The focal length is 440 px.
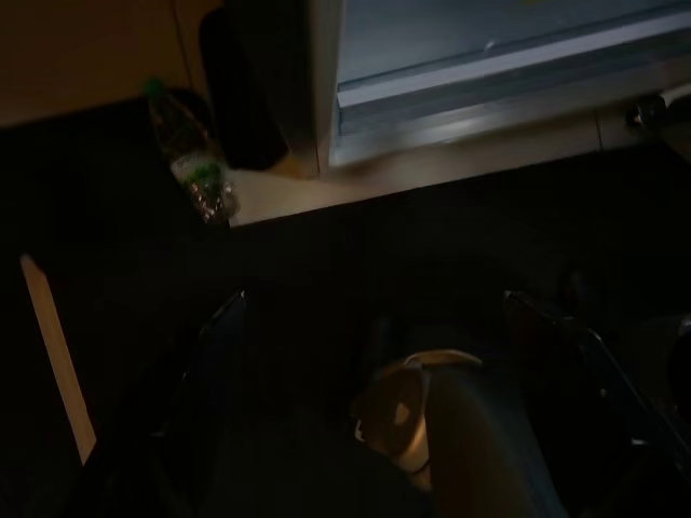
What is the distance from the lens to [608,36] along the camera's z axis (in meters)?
0.367

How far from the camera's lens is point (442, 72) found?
365 mm

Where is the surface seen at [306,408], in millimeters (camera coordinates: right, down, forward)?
(-67, 239, 699)

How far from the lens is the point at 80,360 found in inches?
26.40

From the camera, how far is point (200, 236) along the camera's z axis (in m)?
0.670

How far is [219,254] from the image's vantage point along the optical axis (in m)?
0.675

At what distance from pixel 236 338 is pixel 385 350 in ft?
1.966

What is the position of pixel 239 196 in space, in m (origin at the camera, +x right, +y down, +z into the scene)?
(-0.165, -0.093, 0.666)

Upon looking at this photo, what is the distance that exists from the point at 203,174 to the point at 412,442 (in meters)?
0.455

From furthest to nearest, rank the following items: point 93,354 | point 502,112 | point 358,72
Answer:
point 93,354
point 502,112
point 358,72

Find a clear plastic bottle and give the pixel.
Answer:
(193, 162)

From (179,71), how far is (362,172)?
0.999 ft

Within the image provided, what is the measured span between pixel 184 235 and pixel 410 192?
354 mm

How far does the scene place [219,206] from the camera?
623 mm

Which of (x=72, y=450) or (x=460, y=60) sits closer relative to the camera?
(x=460, y=60)

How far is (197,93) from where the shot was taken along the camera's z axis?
645 mm

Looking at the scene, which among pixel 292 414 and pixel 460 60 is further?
pixel 292 414

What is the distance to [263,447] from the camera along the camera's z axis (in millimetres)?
698
